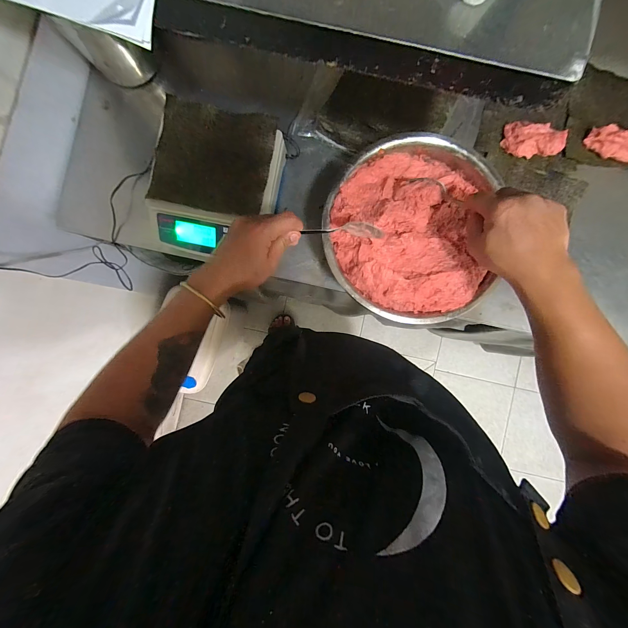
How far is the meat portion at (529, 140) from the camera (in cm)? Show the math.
Edge pixels: (501, 139), (566, 143)
Actual size ≈ 12.6 cm
Size in pixels = √((566 - 501)² + (143 - 139)²) = 65 px
Focal length ≈ 270 px
Depth = focal length × actual size / size in pixels = 270 × 12.6 / 65 = 52.3 cm
